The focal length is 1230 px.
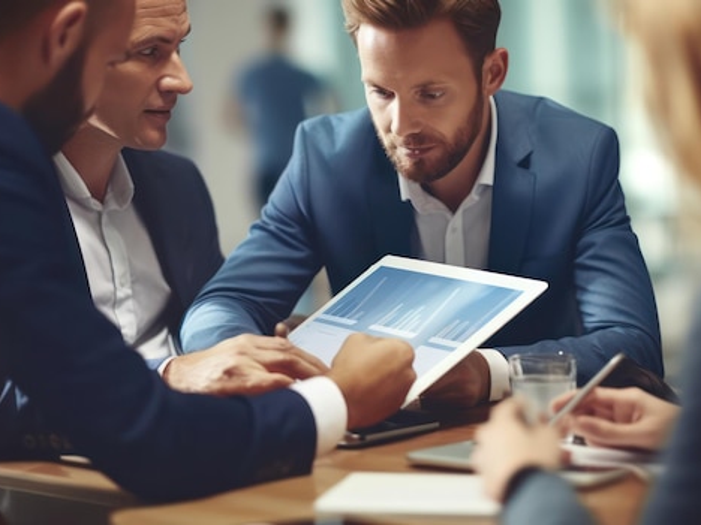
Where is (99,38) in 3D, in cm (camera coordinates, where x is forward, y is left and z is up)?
(158, 32, 29)

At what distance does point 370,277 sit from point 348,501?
0.75 m

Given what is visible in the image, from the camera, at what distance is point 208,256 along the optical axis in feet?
8.49

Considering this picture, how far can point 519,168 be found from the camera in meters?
2.34

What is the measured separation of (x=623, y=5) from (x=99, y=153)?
1494mm

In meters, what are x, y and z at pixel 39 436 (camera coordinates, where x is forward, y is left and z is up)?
(1.72, 0.43, -0.24)

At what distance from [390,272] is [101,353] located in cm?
74

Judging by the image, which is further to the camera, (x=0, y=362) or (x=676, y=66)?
(x=0, y=362)

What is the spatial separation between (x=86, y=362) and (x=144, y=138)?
1057 millimetres

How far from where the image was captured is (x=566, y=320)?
2305 millimetres

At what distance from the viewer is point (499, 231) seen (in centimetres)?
230

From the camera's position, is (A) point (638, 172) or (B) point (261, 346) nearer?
(B) point (261, 346)

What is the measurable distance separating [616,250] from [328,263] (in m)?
0.56

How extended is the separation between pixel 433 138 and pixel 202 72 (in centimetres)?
680

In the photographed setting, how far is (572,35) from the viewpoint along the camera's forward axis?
7.73 metres

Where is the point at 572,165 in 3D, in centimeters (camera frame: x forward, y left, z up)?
(234, -42, 19)

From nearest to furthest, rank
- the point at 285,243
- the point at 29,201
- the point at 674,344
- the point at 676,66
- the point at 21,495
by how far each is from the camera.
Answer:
the point at 676,66
the point at 29,201
the point at 21,495
the point at 285,243
the point at 674,344

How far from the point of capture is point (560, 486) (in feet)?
3.64

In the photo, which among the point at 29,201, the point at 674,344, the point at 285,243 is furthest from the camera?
the point at 674,344

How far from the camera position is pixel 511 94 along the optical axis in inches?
98.1

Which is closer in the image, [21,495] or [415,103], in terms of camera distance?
[21,495]

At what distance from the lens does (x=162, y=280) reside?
246 centimetres

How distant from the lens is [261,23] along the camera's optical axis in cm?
900
